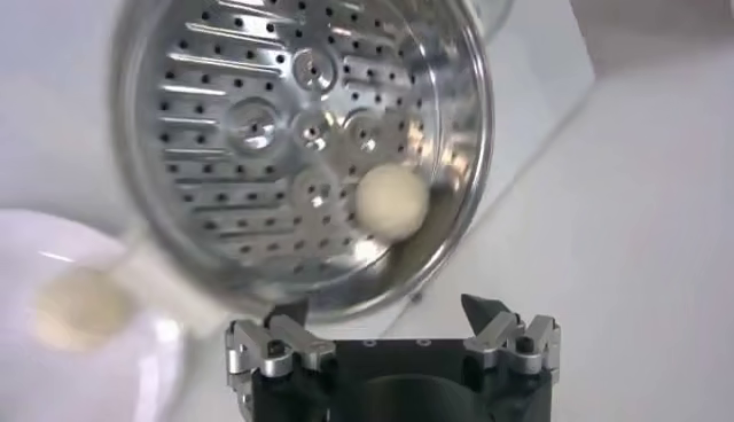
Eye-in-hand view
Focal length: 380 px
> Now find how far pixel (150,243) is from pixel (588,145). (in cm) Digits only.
66.4
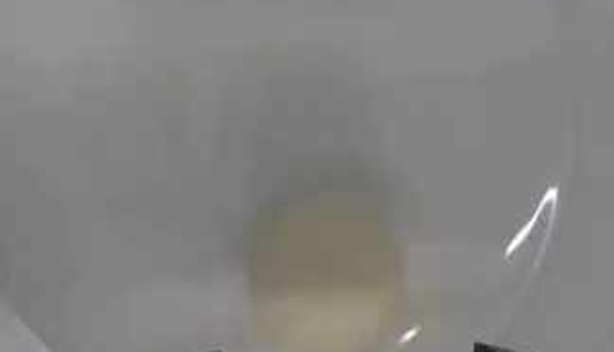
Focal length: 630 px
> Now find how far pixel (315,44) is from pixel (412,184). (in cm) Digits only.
9.2
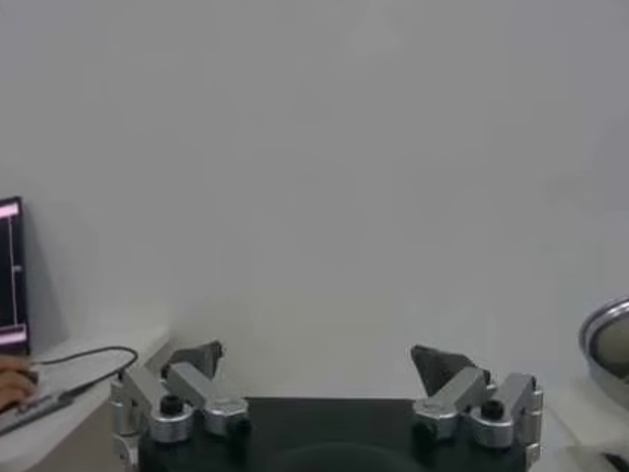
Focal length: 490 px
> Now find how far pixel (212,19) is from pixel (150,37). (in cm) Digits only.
10.3
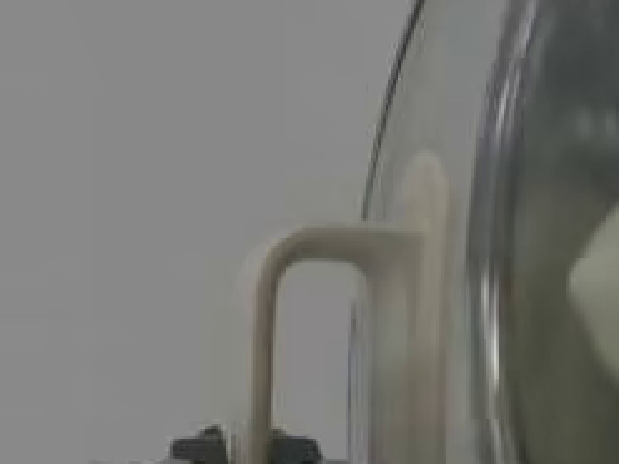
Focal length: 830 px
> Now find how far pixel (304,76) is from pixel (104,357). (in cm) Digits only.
22.5
